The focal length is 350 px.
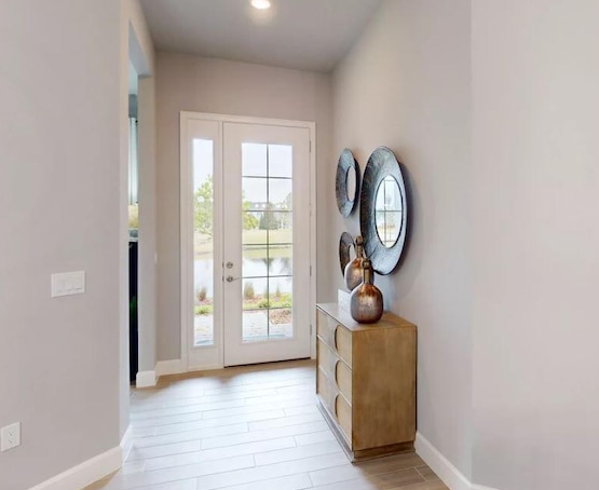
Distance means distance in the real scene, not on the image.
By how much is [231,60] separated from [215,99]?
429mm

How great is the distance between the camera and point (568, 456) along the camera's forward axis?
161cm

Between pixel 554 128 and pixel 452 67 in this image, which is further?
pixel 452 67

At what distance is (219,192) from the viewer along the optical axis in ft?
11.3

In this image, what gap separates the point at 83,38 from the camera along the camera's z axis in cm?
187

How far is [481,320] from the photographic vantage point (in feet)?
5.65

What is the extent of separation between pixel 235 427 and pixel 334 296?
175cm

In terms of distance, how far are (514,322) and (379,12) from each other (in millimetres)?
2396

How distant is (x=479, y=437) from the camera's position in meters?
1.72

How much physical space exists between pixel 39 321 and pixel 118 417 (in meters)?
0.74

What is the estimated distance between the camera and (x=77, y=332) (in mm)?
1860

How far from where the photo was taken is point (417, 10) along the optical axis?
222 cm

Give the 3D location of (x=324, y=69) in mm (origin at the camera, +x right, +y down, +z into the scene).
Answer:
(254, -1823, 3687)

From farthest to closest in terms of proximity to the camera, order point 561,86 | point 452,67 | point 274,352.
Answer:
1. point 274,352
2. point 452,67
3. point 561,86

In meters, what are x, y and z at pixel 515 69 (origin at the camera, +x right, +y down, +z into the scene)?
(1.00, -0.81, 1.66)

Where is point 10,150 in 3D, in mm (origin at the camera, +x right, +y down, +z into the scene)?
(-1320, -431, 1585)

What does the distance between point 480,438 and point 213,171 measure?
2.95 meters

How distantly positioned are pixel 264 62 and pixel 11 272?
2910 millimetres

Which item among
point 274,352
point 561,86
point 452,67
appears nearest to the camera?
point 561,86

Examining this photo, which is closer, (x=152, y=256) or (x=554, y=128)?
(x=554, y=128)

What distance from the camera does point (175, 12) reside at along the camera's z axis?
8.94 ft

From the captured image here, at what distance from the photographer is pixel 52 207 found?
175 cm

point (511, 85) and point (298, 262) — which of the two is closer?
point (511, 85)
